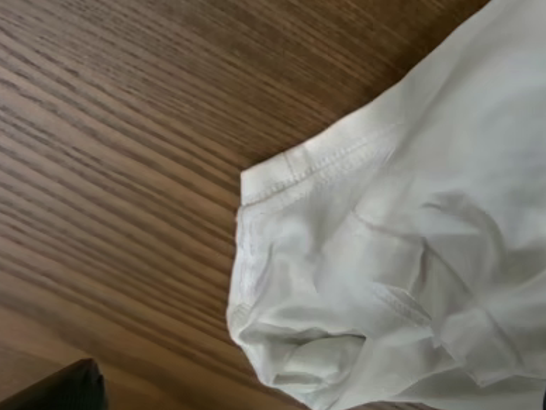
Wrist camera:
How much reach is still needed along the approach axis to get level with the garment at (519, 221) in inches? Digits only.
Answer:
4.0
Lateral offset direction of the garment relative to the TCP: left or right?
Answer:
right
